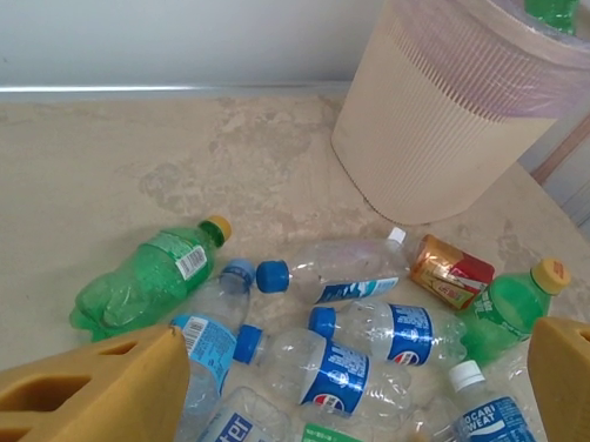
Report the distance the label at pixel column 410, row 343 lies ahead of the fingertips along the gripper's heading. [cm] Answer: That'd be 24.8 centimetres.
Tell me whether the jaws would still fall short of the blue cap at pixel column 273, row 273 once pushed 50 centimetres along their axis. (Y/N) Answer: N
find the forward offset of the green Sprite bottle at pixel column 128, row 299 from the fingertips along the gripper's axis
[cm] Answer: That'd be 19.8 centimetres.
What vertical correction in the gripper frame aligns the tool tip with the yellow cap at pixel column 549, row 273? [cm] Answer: The up/down offset of the yellow cap at pixel column 549, row 273 from the tool axis, in the gripper's own frame, is 18.8 centimetres down.
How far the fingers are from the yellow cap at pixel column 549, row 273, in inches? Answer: Something like 14.4 inches.
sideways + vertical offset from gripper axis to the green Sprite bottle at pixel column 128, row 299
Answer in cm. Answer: You'd move 17.1 centimetres to the left and 16.6 centimetres down.
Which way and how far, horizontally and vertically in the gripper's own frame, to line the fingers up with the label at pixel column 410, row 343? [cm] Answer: The sideways and vertical offset from the gripper's axis to the label at pixel column 410, row 343 is 5.4 centimetres to the right and 26.2 centimetres down.
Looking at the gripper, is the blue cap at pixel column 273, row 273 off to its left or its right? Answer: Confirmed: left.
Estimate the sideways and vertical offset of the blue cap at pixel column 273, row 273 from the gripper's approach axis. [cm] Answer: To center the blue cap at pixel column 273, row 273 on the tool axis, the gripper moves 7.6 centimetres to the left and 20.3 centimetres down.
